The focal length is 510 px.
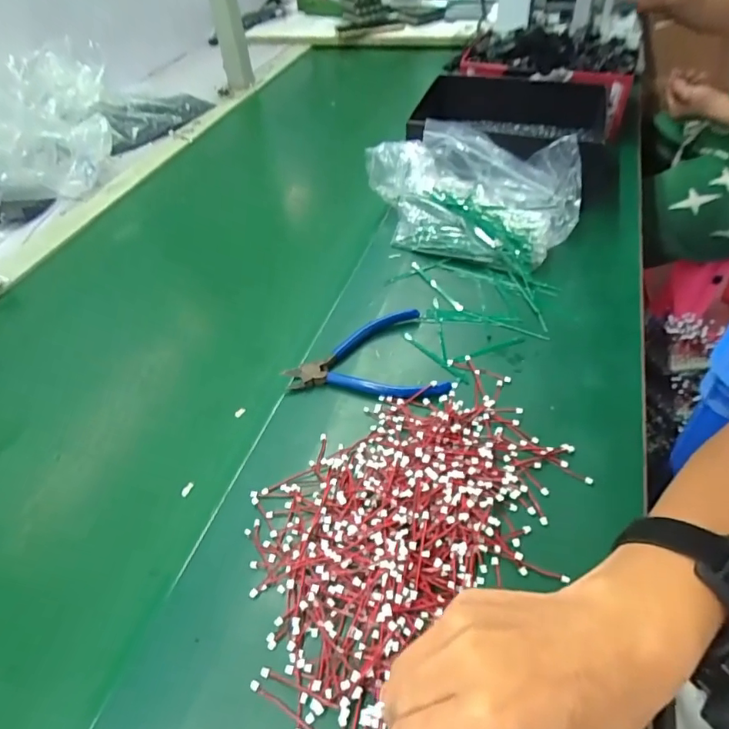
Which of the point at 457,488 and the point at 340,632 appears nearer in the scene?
the point at 340,632

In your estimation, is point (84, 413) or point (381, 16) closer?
point (84, 413)

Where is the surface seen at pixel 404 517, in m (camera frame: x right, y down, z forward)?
(0.027, 0.106, 0.354)

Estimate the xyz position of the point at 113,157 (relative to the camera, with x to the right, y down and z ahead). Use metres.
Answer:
(-0.420, -0.347, 0.856)

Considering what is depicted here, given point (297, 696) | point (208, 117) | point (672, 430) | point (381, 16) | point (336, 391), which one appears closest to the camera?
point (297, 696)

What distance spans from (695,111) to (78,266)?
3.900 ft

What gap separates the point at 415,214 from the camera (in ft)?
1.925

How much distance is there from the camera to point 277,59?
120.5 cm

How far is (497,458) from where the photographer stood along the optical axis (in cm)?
39.4

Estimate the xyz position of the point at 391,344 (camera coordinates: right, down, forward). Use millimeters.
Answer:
(26, -20, 493)

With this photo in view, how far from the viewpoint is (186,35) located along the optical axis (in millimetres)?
1262

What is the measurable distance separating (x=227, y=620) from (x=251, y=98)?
975 millimetres

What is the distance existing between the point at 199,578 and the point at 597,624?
0.247 metres

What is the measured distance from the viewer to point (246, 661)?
31.1cm

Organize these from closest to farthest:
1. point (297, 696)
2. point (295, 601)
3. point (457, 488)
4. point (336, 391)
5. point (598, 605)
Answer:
point (598, 605)
point (297, 696)
point (295, 601)
point (457, 488)
point (336, 391)

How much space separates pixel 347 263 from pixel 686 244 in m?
0.696

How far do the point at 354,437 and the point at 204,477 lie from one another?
59.9 centimetres

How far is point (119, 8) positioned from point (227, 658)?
141.1 cm

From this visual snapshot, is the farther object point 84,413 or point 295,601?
point 84,413

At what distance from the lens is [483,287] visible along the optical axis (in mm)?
544

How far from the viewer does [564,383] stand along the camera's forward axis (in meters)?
0.452

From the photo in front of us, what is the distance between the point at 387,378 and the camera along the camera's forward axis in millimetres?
466

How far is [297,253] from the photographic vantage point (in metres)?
1.088
